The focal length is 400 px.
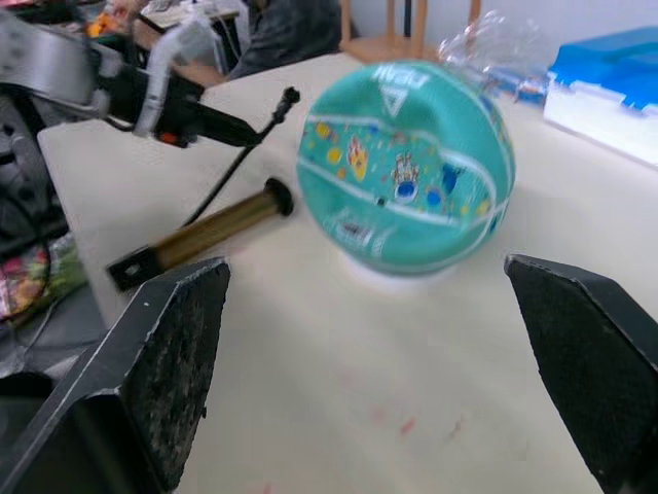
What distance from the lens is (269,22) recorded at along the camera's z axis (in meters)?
1.038

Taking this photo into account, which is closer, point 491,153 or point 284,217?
point 491,153

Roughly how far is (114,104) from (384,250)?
23.5cm

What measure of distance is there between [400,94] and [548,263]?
0.744 ft

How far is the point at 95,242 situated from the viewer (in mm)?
436

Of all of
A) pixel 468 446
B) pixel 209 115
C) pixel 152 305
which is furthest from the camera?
pixel 209 115

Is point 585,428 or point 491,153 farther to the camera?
point 491,153

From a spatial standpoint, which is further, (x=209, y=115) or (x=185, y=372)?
(x=209, y=115)

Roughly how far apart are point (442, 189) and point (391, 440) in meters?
0.167

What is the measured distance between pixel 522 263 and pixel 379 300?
0.258 metres

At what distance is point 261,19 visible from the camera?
1.048 meters

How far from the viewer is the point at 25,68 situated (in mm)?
273

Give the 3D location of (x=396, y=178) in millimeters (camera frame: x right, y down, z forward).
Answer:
(51, -51, 311)

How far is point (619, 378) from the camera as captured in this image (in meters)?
0.064

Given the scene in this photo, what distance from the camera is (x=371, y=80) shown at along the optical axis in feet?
0.982

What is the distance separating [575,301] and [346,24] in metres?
1.000

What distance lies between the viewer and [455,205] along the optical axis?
0.270m

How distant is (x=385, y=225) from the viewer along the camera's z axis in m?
0.302

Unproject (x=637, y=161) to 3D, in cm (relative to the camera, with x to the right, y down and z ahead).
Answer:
(36.9, -10.1, 48.0)

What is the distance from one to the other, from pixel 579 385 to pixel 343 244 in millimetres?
244

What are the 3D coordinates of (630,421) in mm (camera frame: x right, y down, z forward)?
(46, 27, 62)

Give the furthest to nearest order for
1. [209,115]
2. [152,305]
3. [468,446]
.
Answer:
[209,115]
[468,446]
[152,305]

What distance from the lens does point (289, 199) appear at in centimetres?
43.0
